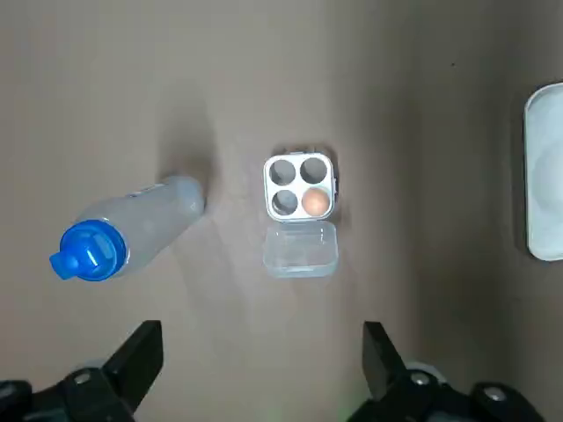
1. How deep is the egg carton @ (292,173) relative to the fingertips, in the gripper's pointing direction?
0.386 m
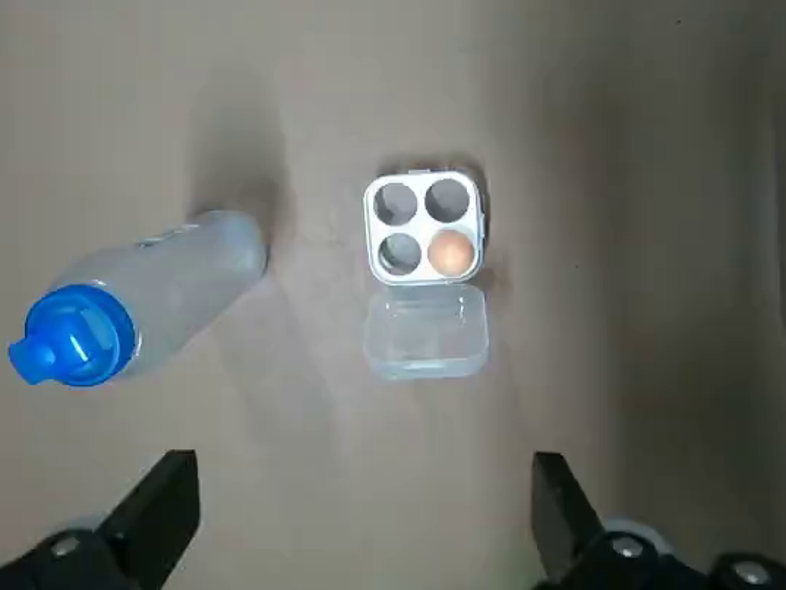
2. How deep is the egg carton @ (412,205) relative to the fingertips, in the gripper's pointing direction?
0.386 m
